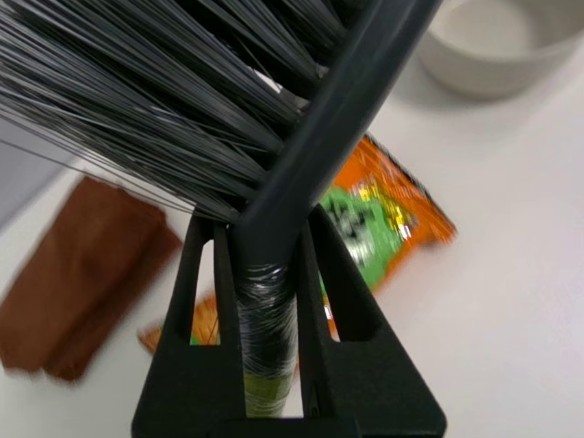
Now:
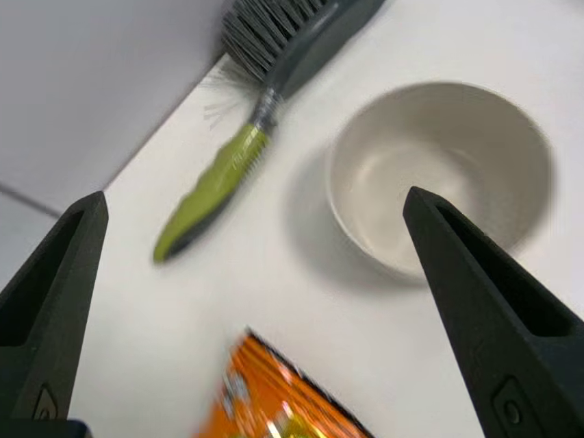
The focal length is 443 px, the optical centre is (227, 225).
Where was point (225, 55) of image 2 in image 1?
out of view
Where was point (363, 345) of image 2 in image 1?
[433, 149]
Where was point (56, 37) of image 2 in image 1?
out of view
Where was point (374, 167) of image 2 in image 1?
[456, 12]
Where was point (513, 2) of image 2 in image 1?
out of view
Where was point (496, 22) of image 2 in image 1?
out of view
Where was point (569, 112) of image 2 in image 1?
out of view
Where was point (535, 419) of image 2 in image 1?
on the gripper
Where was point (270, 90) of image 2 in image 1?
out of view
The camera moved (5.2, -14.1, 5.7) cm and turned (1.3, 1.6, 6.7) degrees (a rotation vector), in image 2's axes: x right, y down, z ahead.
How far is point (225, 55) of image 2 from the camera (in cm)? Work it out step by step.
In image 1: out of view, so can't triangulate
Depth by eye ~ 37.7 cm
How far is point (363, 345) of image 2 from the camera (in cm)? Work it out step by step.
In image 1: (433, 149)
Lens distortion: small
With the camera's turn undone = (433, 149) rotated by (-1.3, -1.6, -6.7) degrees = (408, 138)
Shift in y = 138 - 345 = -207 px
Pixels from centre = 138 - 225 = -87 px
Depth = (focal length * move down - pixels from centre * move ahead) / shift = (443 * (-14.1) - (-87) * 5.7) / (-207) = (-6246.3 - (-495.9)) / (-207) = -5750.4 / (-207) = 27.8 cm
